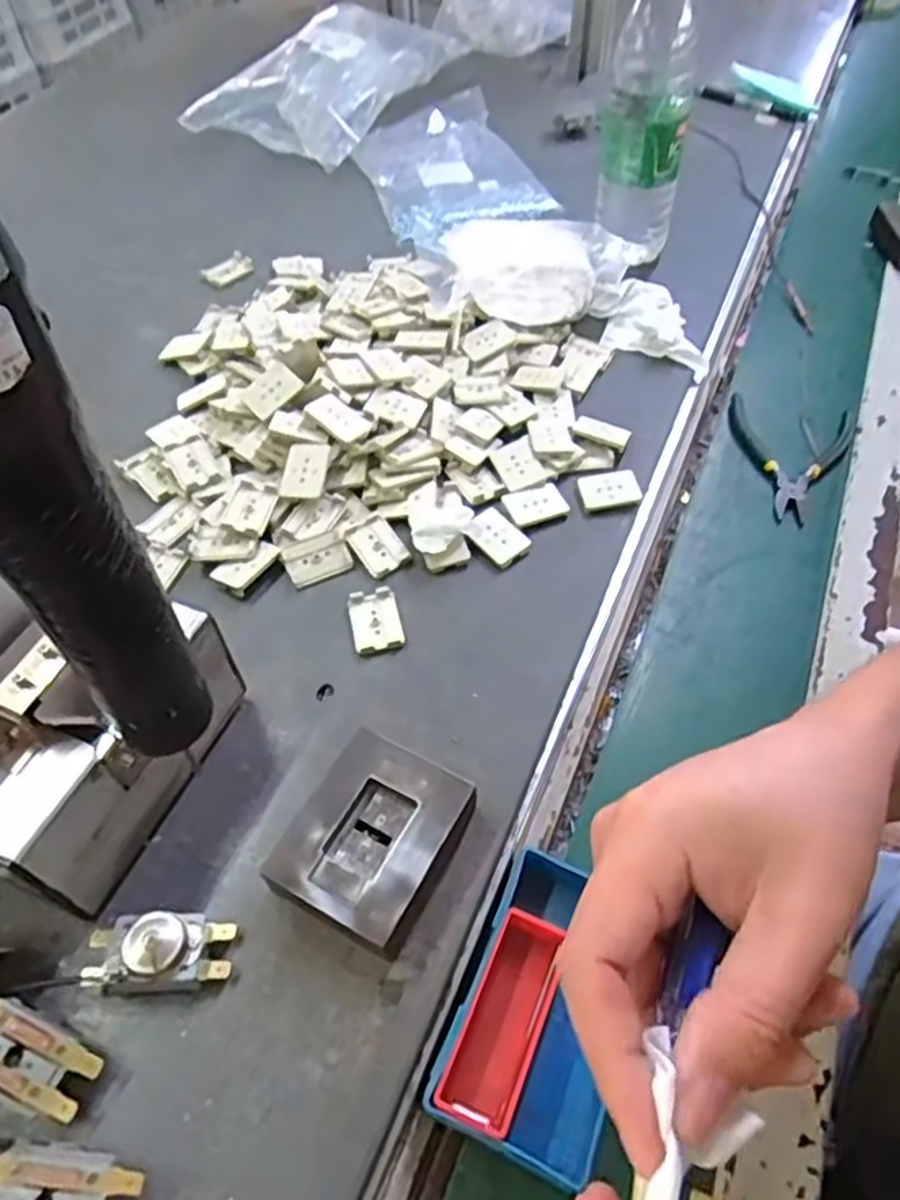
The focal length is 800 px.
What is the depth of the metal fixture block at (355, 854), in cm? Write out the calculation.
Endpoints: (419, 755), (322, 916)
Real size ≈ 8.7 cm
Apparent size = √((419 - 322)² + (916 - 755)²) = 188 px
Distance from the camera = focal length · real size / apparent size = 800 · 8.7 / 188 = 37.0 cm
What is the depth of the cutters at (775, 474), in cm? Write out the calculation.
Endpoints: (727, 410), (852, 443)
Real size ≈ 9.6 cm
Apparent size = √((852 - 727)² + (443 - 410)²) = 129 px
Distance from the camera = focal length · real size / apparent size = 800 · 9.6 / 129 = 59.5 cm
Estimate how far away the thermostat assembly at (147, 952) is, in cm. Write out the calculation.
Endpoints: (76, 973), (232, 963)
Real size ≈ 6.7 cm
Apparent size = √((232 - 76)² + (973 - 963)²) = 156 px
Distance from the camera = focal length · real size / apparent size = 800 · 6.7 / 156 = 34.4 cm
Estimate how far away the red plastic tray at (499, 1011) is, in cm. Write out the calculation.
Endpoints: (551, 922), (470, 1125)
Real size ≈ 9.6 cm
Apparent size = √((551 - 470)² + (1125 - 922)²) = 219 px
Distance from the camera = focal length · real size / apparent size = 800 · 9.6 / 219 = 35.1 cm
